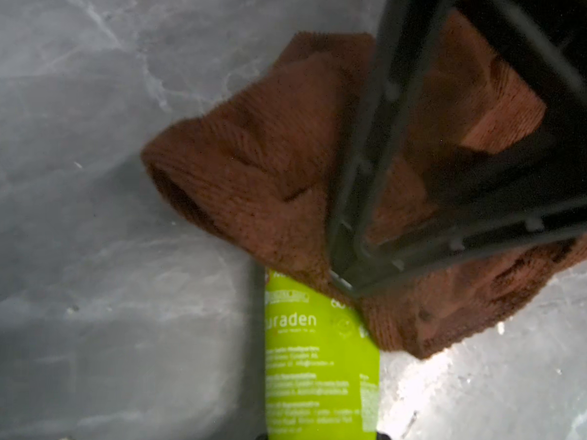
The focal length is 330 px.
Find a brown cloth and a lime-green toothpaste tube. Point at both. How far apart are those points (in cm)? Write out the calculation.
Brown cloth: pixel (244, 165), depth ≈ 8.8 cm
Lime-green toothpaste tube: pixel (322, 355), depth ≈ 8.8 cm
Gap in the image plane ≈ 5.2 cm
Depth gap = 8.8 − 8.8 = 0.0 cm
Distance = √(gap in the image plane² + depth gap²) = √(5.2² + 0.0²) = 5.2 cm
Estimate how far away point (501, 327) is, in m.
0.13
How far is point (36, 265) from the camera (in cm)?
9.4
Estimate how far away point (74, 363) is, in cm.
9.1
